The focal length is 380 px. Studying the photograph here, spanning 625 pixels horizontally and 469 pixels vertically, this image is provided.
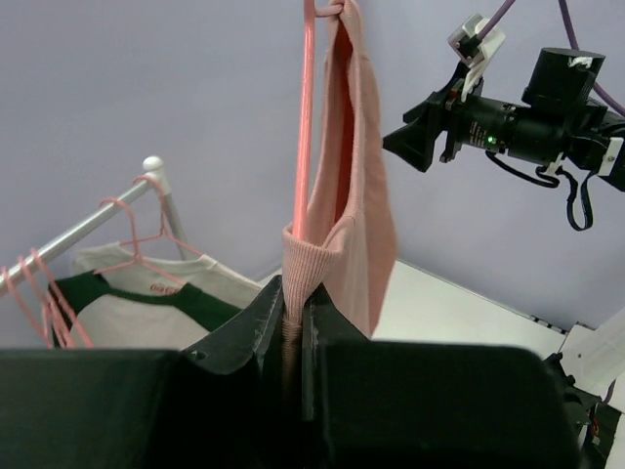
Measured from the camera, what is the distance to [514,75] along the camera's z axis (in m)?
0.732

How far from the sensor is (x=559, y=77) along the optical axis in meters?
0.361

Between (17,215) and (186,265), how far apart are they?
0.313 metres

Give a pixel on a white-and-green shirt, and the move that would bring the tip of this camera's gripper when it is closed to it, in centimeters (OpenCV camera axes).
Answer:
(146, 303), offset (-26.1, 8.7, 47.8)

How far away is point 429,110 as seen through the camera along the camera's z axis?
42.1 cm

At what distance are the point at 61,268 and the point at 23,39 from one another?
383 mm

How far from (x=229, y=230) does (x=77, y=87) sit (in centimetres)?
46.2

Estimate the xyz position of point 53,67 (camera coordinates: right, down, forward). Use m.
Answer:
(-0.425, -0.287, 0.627)

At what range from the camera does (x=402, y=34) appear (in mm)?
881

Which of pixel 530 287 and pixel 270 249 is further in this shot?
pixel 270 249

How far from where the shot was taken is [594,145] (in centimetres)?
37.5

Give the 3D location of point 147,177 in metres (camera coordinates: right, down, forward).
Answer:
(-0.248, -0.097, 0.587)

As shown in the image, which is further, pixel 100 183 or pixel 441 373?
pixel 100 183

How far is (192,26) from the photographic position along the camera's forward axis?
0.761 metres

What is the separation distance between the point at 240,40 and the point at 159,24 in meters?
0.186

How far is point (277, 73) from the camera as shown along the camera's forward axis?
3.091ft

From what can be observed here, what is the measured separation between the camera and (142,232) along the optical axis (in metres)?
0.834

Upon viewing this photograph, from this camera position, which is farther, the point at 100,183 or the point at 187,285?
the point at 100,183
